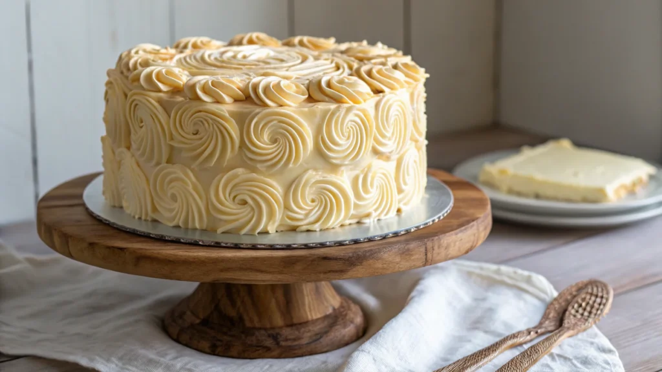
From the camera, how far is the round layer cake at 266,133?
Around 75.1 centimeters

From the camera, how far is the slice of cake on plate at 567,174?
Around 107.6 centimeters

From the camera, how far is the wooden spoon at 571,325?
Around 83.2 centimeters

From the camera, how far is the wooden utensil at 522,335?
Around 81.3 centimeters

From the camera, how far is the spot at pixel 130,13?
Around 110.6 centimeters

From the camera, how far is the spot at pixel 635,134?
Around 123.4 centimeters

